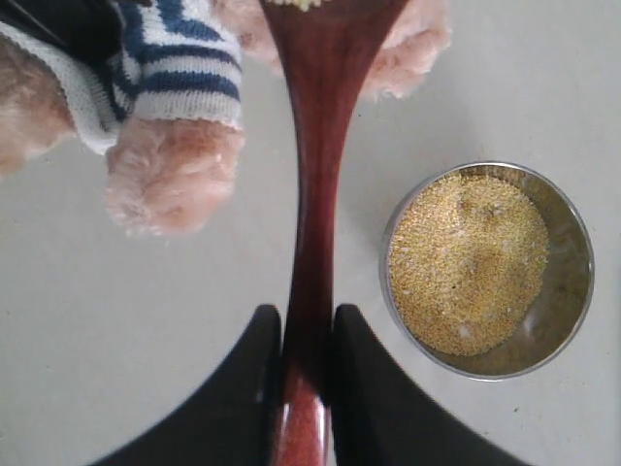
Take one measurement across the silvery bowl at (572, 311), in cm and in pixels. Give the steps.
Real size: about 13.9 cm
Edge pixels: (387, 306), (588, 235)
Size in the image = sqrt((588 - 387)^2 + (306 - 235)^2) = 213 px
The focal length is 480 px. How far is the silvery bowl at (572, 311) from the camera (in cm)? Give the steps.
Distance = focal length * real size / size in the image = 480 * 13.9 / 213 = 31.3 cm
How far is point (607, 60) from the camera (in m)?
0.39
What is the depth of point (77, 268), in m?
0.34
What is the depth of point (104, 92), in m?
0.20
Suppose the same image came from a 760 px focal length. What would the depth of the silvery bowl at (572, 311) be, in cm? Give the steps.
Distance = focal length * real size / size in the image = 760 * 13.9 / 213 = 49.6 cm
